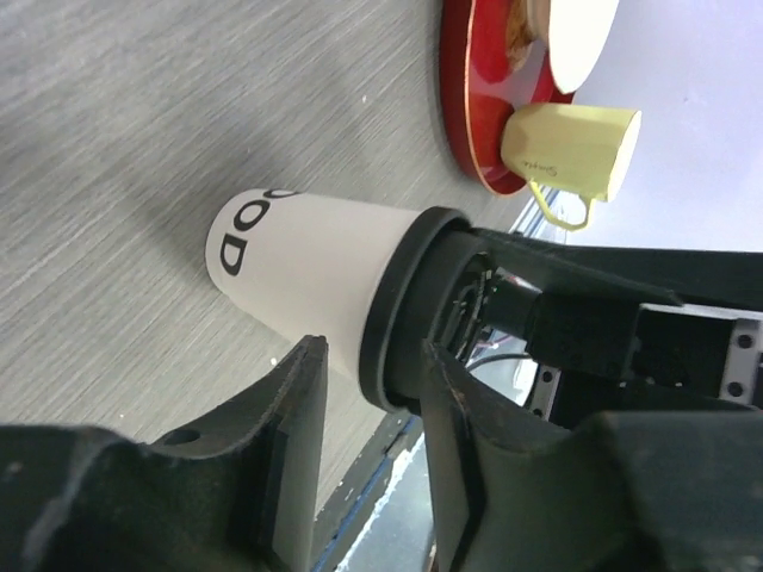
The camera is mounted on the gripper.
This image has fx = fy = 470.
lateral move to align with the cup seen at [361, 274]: Left 0.4 centimetres
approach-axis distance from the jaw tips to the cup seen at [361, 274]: 3.0 centimetres
